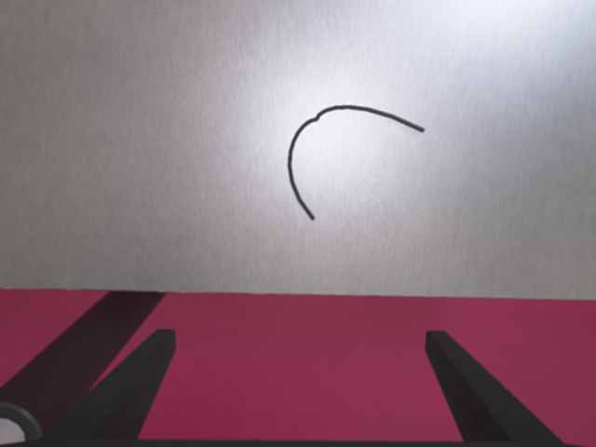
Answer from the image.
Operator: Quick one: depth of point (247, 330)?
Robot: 1145 millimeters
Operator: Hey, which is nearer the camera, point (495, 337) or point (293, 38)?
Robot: point (293, 38)
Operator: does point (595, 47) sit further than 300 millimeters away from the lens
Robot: yes
